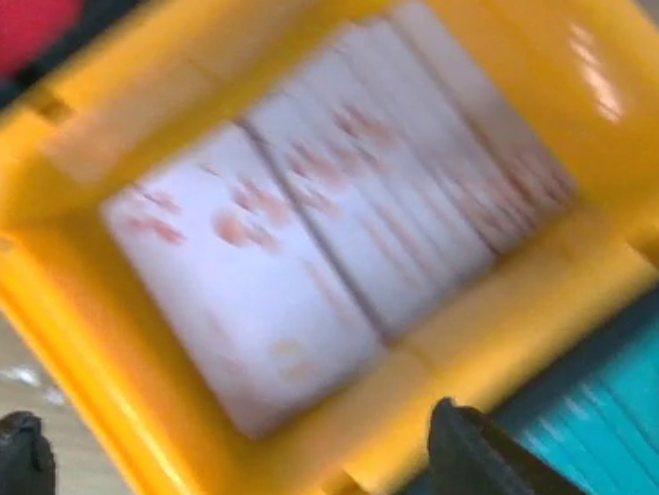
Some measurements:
The length of the pink card at column 213, row 236 is what? Use a full sentence.
=> At full length, the pink card at column 213, row 236 measures close to 3.5 inches.
The pink card at column 213, row 236 width? Use a full sentence.
=> The width of the pink card at column 213, row 236 is 2.1 inches.
Quick one: depth of the pink card at column 213, row 236? Use a full sentence.
=> The z-distance from the camera to the pink card at column 213, row 236 is 9.0 inches.
